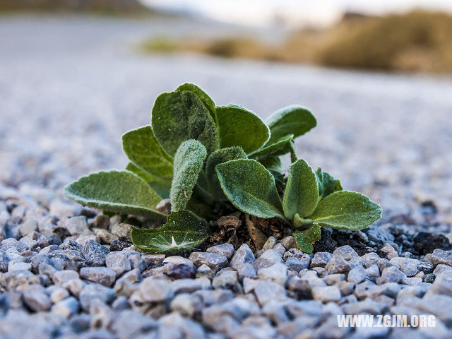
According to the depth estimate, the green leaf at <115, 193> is 31.8 cm from the camera.
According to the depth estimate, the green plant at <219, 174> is 28.1 cm from the camera.
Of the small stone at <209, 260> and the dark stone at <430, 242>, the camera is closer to the small stone.
